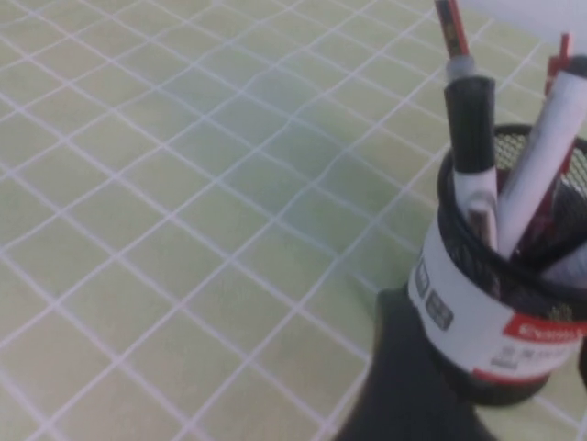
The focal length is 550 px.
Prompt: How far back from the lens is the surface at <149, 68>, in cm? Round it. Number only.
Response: 42

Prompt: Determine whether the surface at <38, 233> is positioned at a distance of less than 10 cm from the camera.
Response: no

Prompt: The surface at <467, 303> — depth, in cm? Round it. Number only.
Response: 23

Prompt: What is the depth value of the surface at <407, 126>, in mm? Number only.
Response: 404

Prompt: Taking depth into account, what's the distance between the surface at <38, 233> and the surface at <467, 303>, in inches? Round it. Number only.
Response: 9

